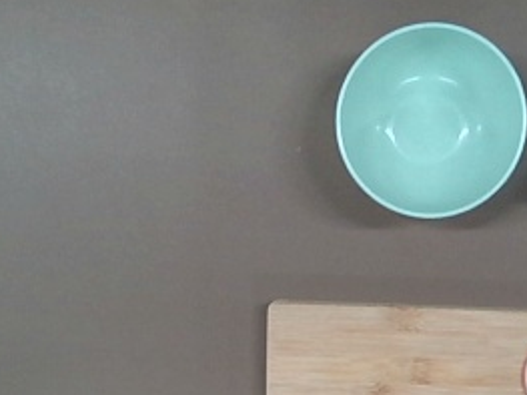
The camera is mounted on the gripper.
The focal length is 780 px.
[INFO] the blue bowl seen at (433, 117) span across (inches): 5
